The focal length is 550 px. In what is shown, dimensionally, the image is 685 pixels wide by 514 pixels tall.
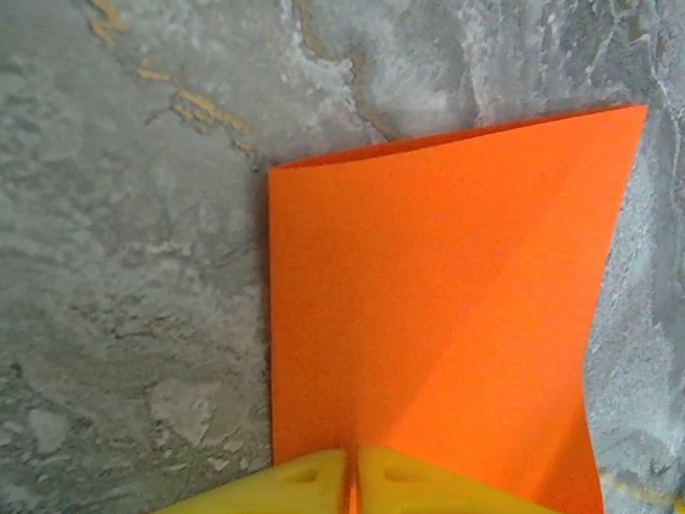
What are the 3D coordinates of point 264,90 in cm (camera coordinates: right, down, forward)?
(-0.9, -1.9, 6.2)

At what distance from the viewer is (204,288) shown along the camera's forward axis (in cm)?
6.4

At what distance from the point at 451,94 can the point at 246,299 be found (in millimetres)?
43

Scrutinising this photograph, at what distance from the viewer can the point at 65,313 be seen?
0.06 m

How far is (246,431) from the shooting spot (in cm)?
7.5

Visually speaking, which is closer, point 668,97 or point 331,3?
point 331,3

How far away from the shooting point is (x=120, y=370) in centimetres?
6.0

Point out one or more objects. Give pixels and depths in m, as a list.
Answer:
- sheet [444,309]: 0.095 m
- marbled table [49,284]: 0.053 m

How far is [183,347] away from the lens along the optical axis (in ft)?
0.21

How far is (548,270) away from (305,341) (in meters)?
0.06

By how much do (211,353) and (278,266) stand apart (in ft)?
0.04

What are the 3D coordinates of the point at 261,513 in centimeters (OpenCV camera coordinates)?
(-1.0, 3.3, 6.9)

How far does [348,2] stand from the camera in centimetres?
6.6

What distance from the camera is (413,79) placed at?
7.6 centimetres

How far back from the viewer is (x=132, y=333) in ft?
0.20

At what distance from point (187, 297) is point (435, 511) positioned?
0.136 ft

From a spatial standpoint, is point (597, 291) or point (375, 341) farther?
point (597, 291)

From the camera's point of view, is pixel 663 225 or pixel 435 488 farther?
pixel 663 225
